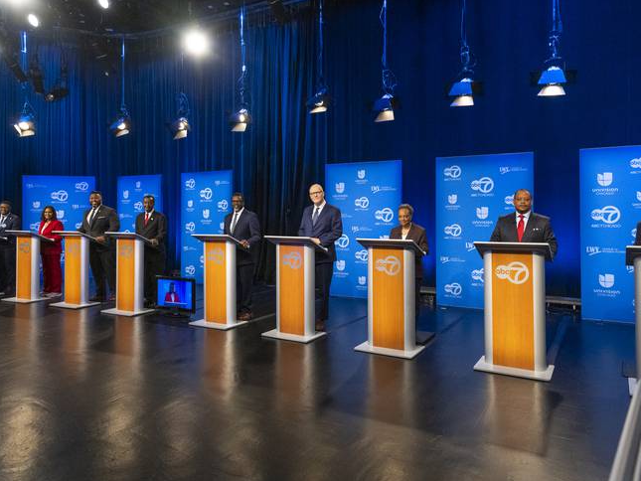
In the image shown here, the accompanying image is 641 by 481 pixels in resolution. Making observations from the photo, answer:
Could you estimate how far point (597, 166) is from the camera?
18.7 feet

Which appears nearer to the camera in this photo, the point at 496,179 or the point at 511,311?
the point at 511,311

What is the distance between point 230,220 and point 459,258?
3.39m

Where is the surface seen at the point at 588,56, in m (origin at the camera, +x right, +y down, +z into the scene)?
(3.84, -2.64, 6.13)

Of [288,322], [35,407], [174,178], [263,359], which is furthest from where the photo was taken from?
[174,178]

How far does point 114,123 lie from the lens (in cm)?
904

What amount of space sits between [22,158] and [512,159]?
35.9 ft

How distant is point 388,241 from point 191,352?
7.29 ft

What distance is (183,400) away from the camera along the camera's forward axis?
3279 mm

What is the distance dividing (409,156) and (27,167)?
920cm

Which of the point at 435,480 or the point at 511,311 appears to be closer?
the point at 435,480

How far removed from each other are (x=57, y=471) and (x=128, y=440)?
378mm

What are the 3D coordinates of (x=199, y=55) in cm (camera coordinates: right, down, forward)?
(-266, -410, 998)

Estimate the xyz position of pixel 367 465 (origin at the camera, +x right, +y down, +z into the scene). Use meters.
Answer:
(0.25, 1.18, 2.36)

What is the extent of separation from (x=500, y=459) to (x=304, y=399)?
4.60 feet

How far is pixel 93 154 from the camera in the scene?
11.2 m

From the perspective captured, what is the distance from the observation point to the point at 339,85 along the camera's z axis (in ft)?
27.0

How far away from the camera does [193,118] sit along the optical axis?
1012 cm

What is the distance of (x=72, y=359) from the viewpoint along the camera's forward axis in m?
4.32

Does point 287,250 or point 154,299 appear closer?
point 287,250

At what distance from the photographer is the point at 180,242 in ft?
32.9

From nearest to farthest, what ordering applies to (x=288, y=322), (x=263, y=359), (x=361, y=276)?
(x=263, y=359) → (x=288, y=322) → (x=361, y=276)

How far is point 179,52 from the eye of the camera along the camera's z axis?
409 inches
